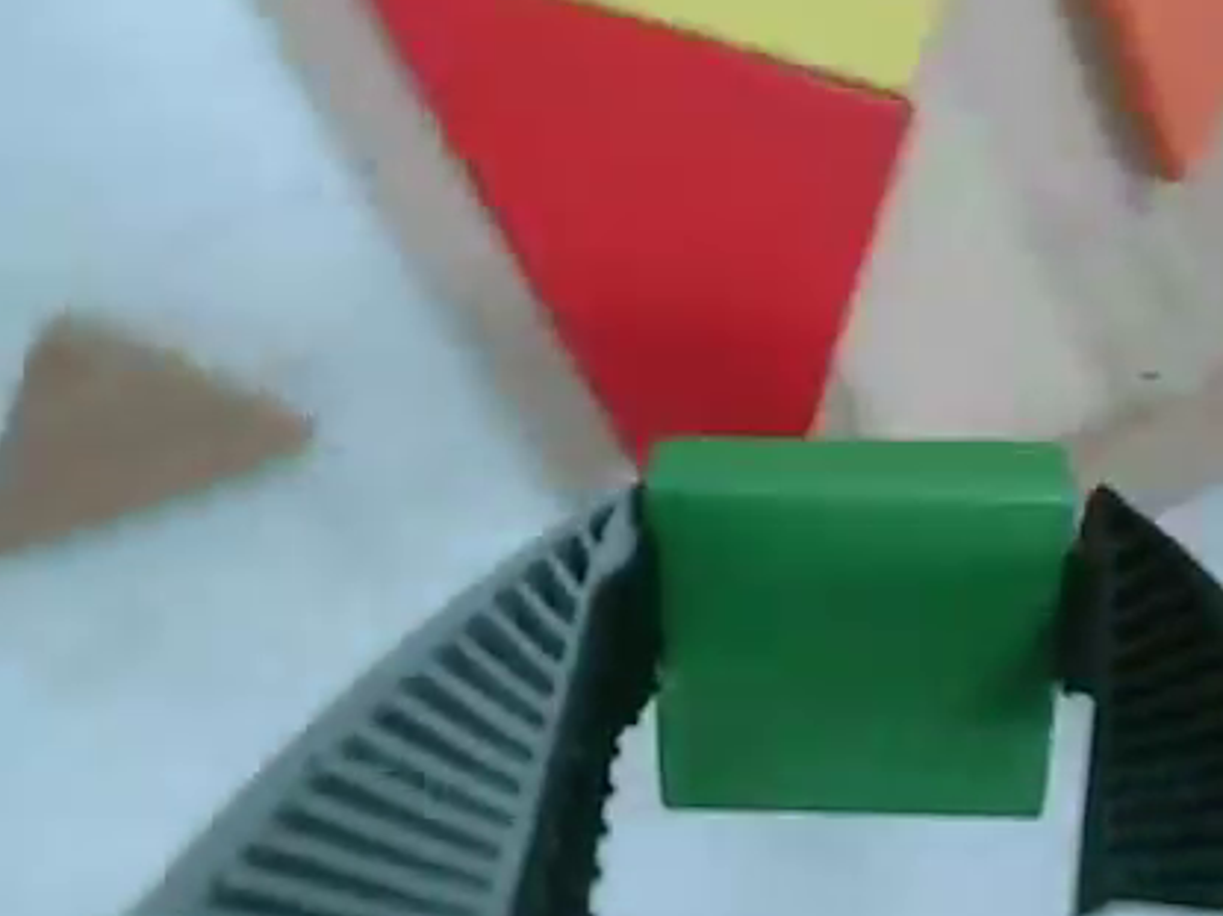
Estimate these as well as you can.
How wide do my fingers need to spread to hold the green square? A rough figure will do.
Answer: 4 centimeters
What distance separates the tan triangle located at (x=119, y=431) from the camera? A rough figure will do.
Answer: 17 centimeters
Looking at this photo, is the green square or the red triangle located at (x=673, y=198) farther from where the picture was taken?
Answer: The red triangle
